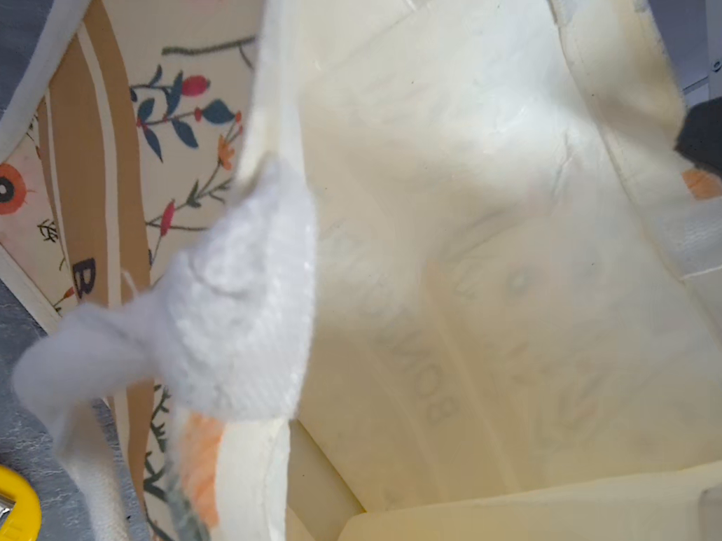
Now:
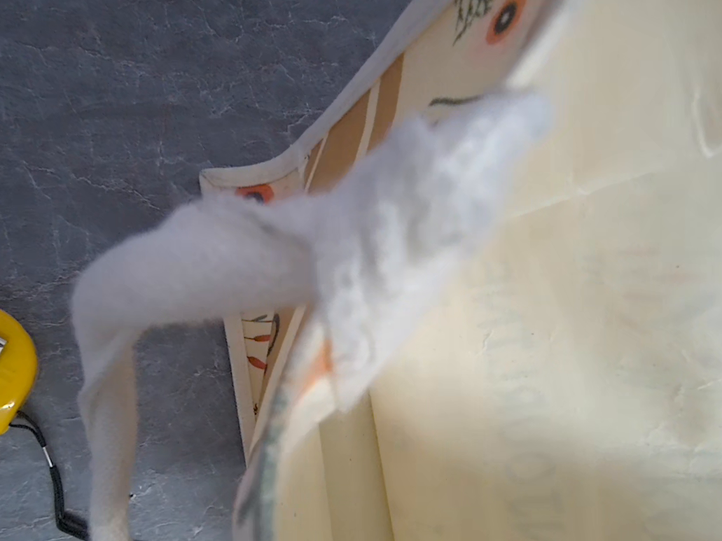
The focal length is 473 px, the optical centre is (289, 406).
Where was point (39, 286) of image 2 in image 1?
[42, 436]
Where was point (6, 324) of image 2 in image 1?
[13, 483]
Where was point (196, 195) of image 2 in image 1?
hidden
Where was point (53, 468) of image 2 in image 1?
out of view
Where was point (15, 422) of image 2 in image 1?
out of view
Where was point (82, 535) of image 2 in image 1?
out of view
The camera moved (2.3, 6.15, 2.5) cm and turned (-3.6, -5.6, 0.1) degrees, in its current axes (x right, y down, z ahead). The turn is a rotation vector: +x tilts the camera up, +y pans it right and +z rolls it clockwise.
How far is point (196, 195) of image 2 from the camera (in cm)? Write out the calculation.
Same point in image 1: hidden, so can't triangulate
Depth by eye ~ 29.3 cm
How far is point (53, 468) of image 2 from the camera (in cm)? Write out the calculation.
Same point in image 1: out of view, so can't triangulate
Depth by eye ~ 26.0 cm
